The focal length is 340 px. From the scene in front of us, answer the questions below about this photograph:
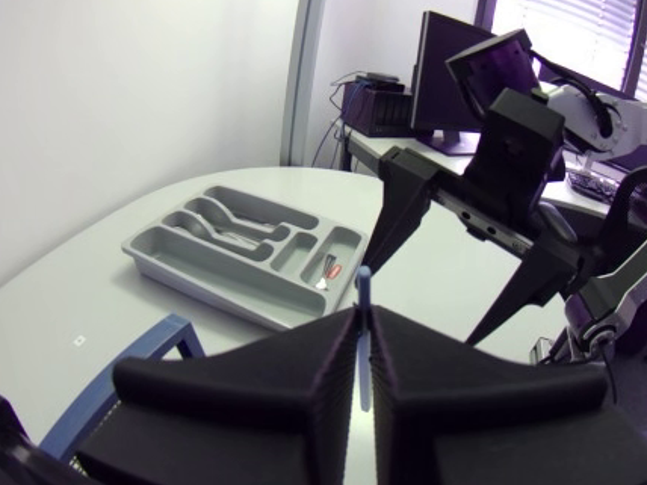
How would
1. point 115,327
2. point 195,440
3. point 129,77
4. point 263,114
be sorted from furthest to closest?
point 263,114 → point 129,77 → point 115,327 → point 195,440

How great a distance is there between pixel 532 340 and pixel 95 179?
91.8cm

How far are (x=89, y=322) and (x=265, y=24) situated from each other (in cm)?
101.3

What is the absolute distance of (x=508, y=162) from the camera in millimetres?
176

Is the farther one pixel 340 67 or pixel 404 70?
pixel 404 70

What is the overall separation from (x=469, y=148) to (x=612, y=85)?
1.507 metres

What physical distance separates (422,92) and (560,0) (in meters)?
1.620

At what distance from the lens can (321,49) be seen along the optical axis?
4.323ft

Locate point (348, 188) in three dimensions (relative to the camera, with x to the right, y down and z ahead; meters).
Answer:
(0.065, -0.145, 0.903)

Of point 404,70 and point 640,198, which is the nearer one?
point 640,198

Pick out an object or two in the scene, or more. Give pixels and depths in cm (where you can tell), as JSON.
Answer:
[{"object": "organizer", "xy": [171, 253], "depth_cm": 57.6}, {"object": "stick", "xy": [365, 302]}]

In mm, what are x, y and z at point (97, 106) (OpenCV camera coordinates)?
(-490, -273, 569)

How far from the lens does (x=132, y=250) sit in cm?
49.4

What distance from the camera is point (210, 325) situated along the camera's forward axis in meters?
0.467

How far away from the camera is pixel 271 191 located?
33.37 inches

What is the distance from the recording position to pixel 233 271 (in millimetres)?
536

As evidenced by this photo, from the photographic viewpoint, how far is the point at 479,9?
5.374 feet

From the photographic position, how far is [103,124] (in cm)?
60.4
